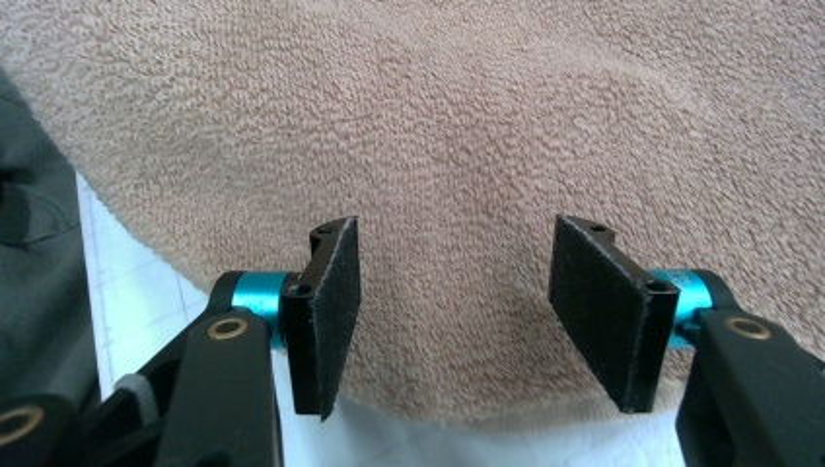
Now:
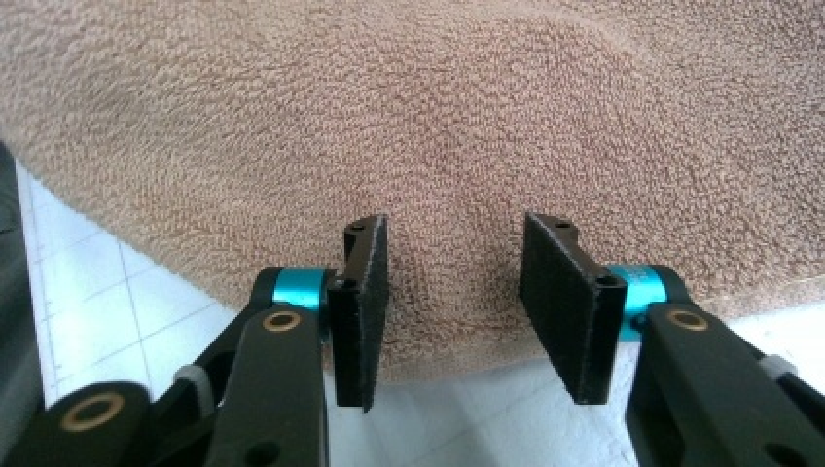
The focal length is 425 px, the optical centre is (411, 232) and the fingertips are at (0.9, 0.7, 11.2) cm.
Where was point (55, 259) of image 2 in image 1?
[116, 285]
